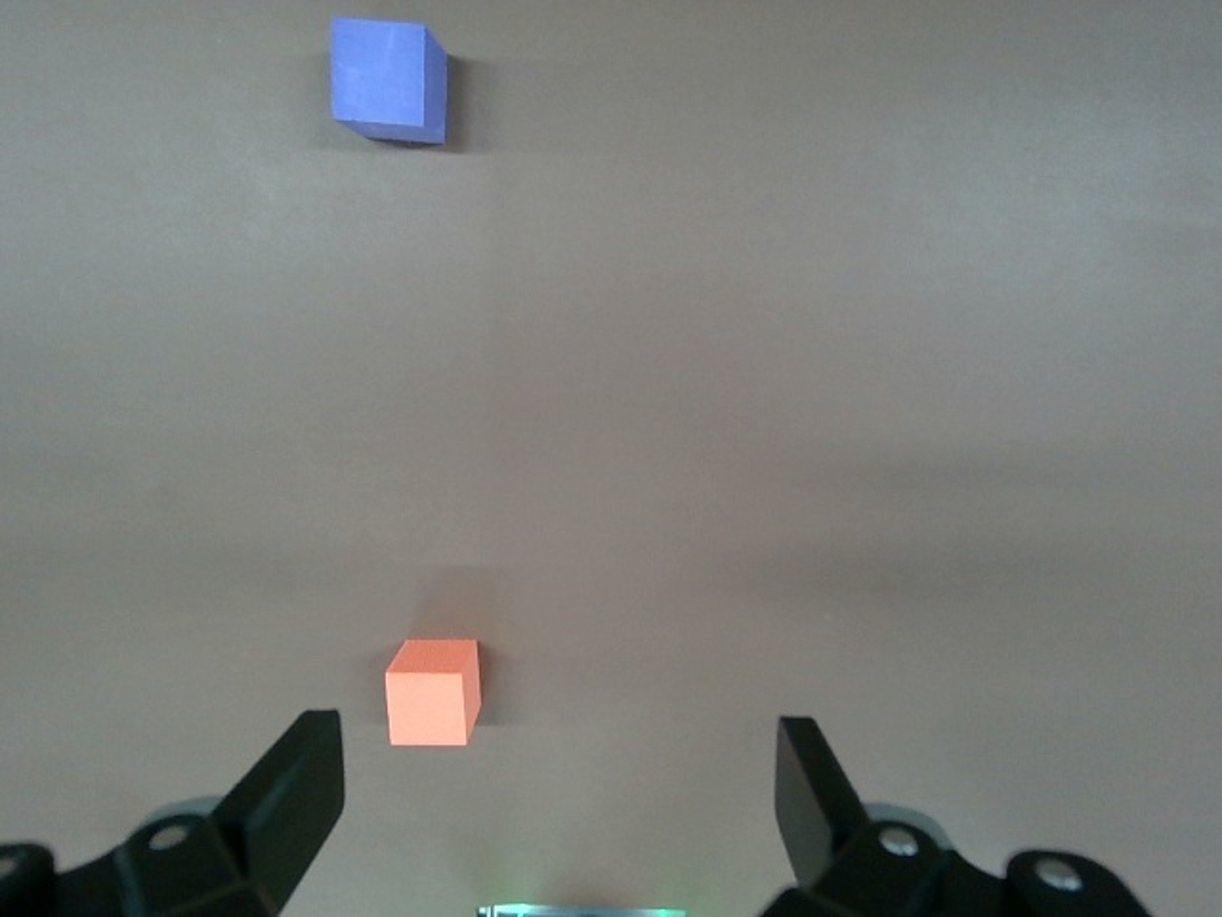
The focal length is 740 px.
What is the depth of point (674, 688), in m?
0.630
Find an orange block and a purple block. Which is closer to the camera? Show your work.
Orange block: at (430, 692), depth ≈ 56.8 cm
Purple block: at (388, 79), depth ≈ 46.8 cm
Compare the depths: 46.8 < 56.8
Answer: purple block
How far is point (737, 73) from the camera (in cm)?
52.1
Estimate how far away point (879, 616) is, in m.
0.614
